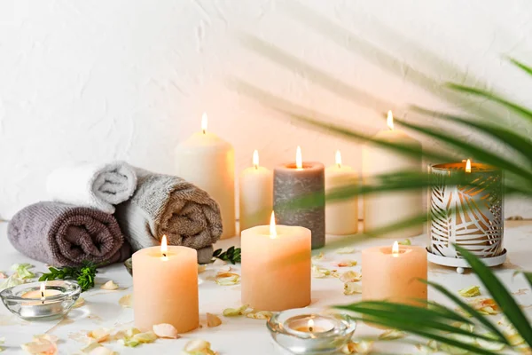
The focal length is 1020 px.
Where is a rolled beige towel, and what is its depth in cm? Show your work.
Location: (170, 215)
Endpoints: (121, 203), (222, 230)
Span in the image = √((222 − 121)² + (230 − 203)²) = 105 px
Actual span ≈ 12.4 cm
Distance from the camera = focal length × actual span / span in the image = 1020 × 12.4 / 105 = 120.5 cm
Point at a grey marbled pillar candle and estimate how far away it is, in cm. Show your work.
Location: (297, 189)
Endpoints: (291, 162), (316, 248)
Span in the image = √((316 − 291)² + (248 − 162)²) = 90 px
Actual span ≈ 11.0 cm
Distance from the camera = focal length × actual span / span in the image = 1020 × 11.0 / 90 = 124.7 cm
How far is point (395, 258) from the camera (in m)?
1.004
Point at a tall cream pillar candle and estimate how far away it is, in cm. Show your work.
Location: (395, 200)
Endpoints: (388, 112), (394, 238)
Span in the image = √((394 − 388)² + (238 − 112)²) = 126 px
Actual span ≈ 16.5 cm
Distance from the camera = focal length × actual span / span in the image = 1020 × 16.5 / 126 = 133.6 cm
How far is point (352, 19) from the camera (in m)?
1.397
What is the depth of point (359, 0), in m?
1.394
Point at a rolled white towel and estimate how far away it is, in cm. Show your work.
Location: (92, 185)
Endpoints: (46, 185), (136, 183)
Span in the image = √((136 − 46)² + (185 − 183)²) = 90 px
Actual span ≈ 10.7 cm
Distance from the camera = focal length × actual span / span in the image = 1020 × 10.7 / 90 = 121.3 cm
